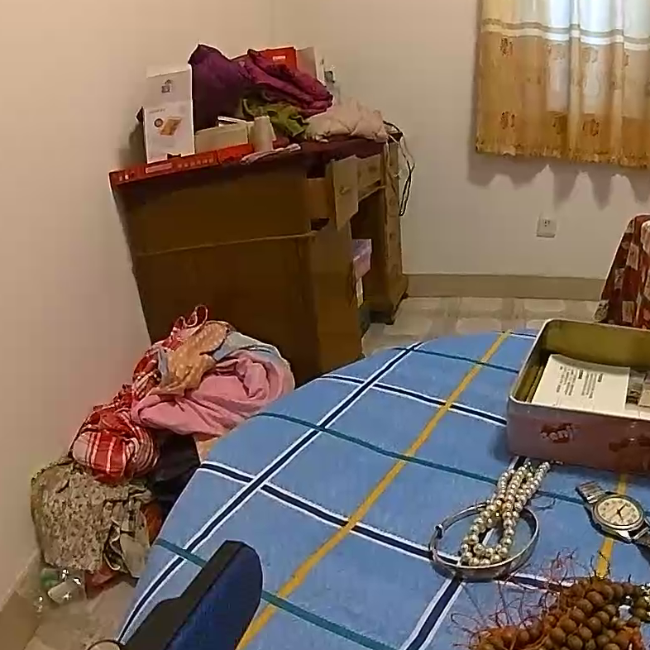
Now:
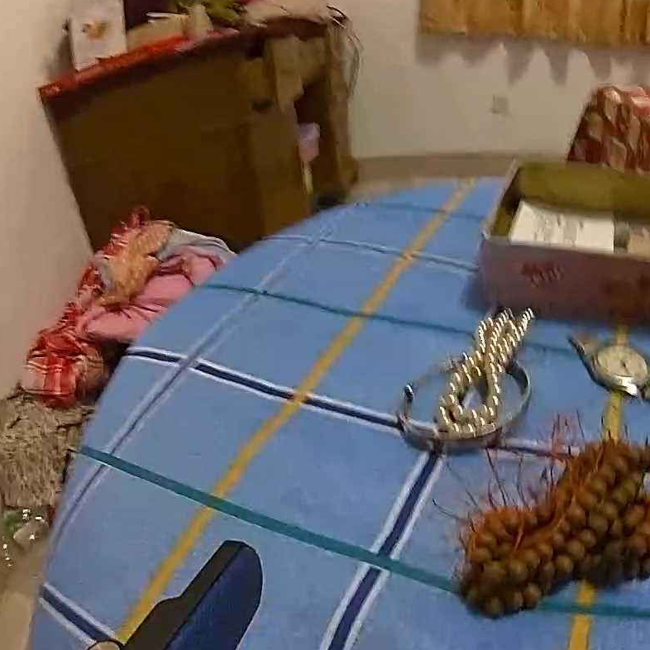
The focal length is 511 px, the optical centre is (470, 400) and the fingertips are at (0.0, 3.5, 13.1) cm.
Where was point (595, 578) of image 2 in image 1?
out of view
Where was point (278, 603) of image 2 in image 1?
out of view
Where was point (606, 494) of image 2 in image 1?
[584, 621]
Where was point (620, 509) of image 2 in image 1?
[594, 632]
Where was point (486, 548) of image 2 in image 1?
out of view
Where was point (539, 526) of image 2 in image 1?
[530, 641]
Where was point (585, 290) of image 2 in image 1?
[594, 446]
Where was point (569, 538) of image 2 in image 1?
out of view
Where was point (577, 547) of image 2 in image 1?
out of view
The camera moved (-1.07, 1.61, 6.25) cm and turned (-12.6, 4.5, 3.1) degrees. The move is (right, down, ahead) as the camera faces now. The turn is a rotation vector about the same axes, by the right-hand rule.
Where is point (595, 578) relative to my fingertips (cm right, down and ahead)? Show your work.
In image 1: out of view, so can't triangulate
Estimated depth ≈ 17.8 cm
Right of the camera ≈ 4.6 cm
Down from the camera ≈ 6.6 cm
From the fingertips = (right, down, depth) - fingertips = (4.6, 6.6, 17.8) - (0.0, 3.5, 13.1) = (4.6, 3.1, 4.7) cm
Would the fingertips close on that exact spot? no
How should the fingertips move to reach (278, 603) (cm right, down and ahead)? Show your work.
In image 1: out of view, so can't triangulate
Estimated depth ≈ 16.6 cm
Right of the camera ≈ -7.0 cm
Down from the camera ≈ 7.4 cm
From the fingertips = (right, down, depth) - fingertips = (-7.0, 7.4, 16.6) - (0.0, 3.5, 13.1) = (-7.0, 3.9, 3.5) cm
Would the fingertips close on that exact spot? no
